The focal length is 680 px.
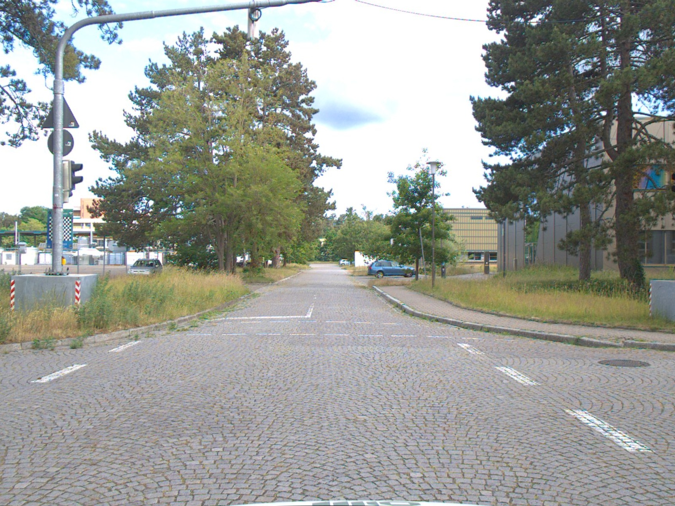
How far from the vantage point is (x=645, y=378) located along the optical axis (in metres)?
8.86

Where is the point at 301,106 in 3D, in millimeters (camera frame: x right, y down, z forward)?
(-3190, -12387, 60213)

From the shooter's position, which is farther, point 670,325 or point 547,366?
point 670,325

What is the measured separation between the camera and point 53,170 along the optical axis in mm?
14568

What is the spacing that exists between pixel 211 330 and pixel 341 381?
272 inches

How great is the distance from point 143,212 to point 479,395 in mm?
47124

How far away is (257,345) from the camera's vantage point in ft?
39.3

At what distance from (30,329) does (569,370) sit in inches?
361

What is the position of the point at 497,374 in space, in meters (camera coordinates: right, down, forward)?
(2.13, 1.54, 9.09)

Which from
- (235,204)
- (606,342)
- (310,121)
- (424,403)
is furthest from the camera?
(310,121)

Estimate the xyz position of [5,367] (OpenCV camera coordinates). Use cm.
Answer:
(-472, 155, 963)

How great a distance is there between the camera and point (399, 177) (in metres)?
41.1

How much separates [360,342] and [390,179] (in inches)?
1185

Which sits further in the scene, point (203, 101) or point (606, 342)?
point (203, 101)

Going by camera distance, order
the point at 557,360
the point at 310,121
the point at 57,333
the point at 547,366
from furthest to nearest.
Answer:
the point at 310,121 > the point at 57,333 > the point at 557,360 > the point at 547,366

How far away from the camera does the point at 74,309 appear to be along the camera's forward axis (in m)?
13.3

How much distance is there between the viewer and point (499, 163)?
31.9 metres

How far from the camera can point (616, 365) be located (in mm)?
9952

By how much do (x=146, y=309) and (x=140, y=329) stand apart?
1.55 meters

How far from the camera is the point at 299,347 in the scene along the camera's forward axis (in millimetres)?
11589

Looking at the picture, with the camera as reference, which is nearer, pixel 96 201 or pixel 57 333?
pixel 57 333

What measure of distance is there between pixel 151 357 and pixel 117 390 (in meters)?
2.65

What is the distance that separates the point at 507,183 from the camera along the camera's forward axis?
96.5 ft
